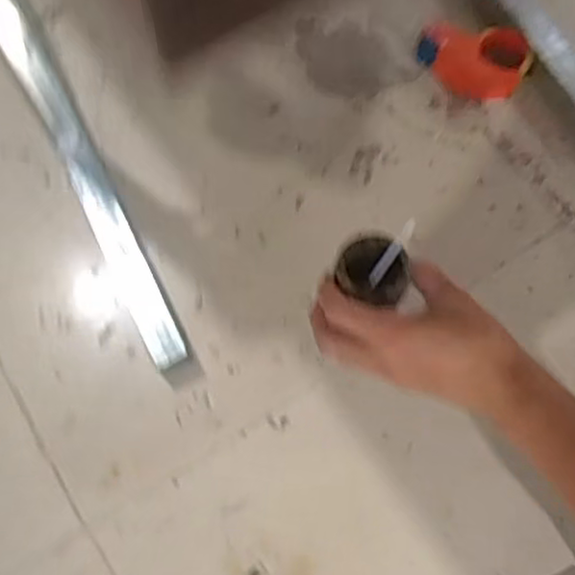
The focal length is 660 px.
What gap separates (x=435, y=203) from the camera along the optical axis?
104.6 cm

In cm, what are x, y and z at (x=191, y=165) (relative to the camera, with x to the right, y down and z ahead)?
(-14.8, -18.8, 103.1)

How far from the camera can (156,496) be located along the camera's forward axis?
89.3 cm

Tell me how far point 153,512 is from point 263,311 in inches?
12.76

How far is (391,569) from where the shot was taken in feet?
2.820

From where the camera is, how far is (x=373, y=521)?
2.879ft

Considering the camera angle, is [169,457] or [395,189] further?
[395,189]

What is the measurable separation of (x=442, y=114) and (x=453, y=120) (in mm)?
19

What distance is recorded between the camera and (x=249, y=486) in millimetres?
898

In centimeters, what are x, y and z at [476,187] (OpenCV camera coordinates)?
(29.7, -15.8, 105.0)

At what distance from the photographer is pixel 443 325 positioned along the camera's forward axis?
43.9 centimetres

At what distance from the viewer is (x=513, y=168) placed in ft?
3.465

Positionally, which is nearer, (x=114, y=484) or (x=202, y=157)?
(x=114, y=484)

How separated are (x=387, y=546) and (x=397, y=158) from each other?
0.581m

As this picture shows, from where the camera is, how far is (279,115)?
105.0 cm

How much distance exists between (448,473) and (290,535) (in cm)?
22.6

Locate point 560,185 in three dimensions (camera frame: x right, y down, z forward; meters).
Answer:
(0.424, -0.159, 1.038)

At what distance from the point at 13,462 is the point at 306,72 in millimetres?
728

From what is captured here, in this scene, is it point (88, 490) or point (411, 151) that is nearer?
point (88, 490)

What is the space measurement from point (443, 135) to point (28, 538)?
851 millimetres

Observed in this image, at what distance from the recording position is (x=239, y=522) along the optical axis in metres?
0.881
